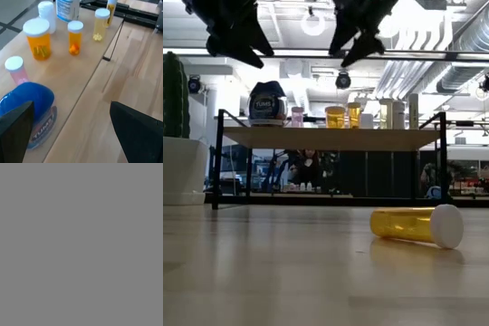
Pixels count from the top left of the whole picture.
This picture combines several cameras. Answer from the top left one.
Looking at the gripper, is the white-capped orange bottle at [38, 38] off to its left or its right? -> Left.
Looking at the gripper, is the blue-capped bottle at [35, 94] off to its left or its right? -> Left.
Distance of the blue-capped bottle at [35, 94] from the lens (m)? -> ~0.143 m.
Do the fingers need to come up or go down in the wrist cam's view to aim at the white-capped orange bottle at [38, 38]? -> Up.
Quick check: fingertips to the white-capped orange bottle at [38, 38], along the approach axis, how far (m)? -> ~0.166 m.
